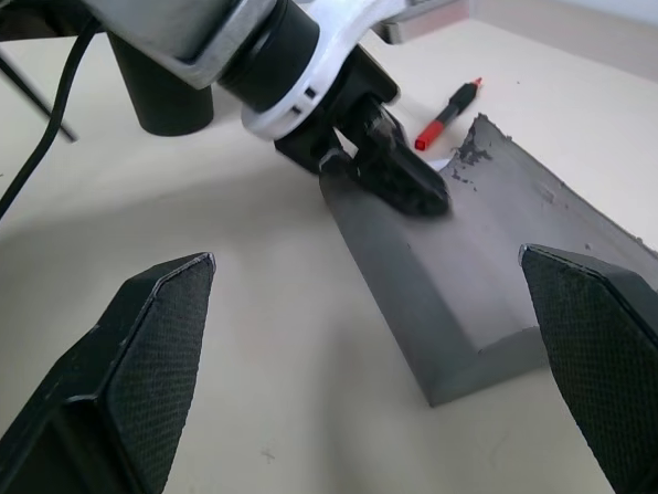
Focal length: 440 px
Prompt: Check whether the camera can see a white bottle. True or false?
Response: False

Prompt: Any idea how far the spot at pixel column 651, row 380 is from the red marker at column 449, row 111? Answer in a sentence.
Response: In the real scene, the spot at pixel column 651, row 380 and the red marker at column 449, row 111 are separated by 0.319 m, point to point.

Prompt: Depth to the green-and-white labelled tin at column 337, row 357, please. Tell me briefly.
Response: This photo doesn't show any green-and-white labelled tin.

